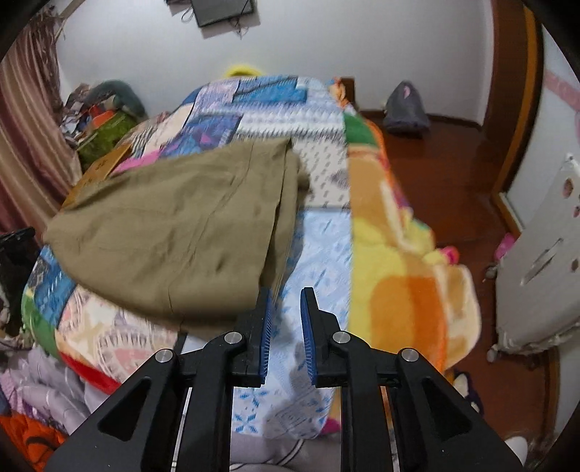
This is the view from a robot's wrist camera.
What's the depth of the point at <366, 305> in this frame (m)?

0.177

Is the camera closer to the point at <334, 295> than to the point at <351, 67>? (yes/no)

Yes.

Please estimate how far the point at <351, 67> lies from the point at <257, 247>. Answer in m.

1.689

